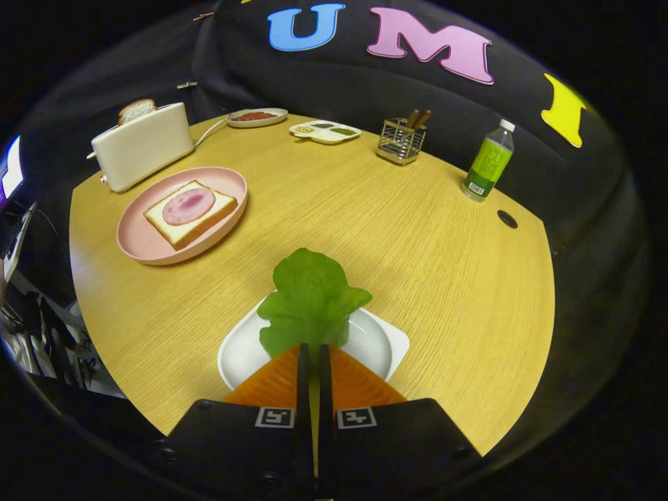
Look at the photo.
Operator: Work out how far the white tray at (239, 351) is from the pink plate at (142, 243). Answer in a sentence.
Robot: From the white tray at (239, 351) to the pink plate at (142, 243) it is 212 mm.
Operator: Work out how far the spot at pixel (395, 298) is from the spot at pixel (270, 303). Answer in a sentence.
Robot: From the spot at pixel (395, 298) to the spot at pixel (270, 303) it is 134 mm.
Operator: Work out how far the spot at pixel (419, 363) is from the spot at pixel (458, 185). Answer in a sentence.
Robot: From the spot at pixel (419, 363) to the spot at pixel (458, 185) it is 426 mm.
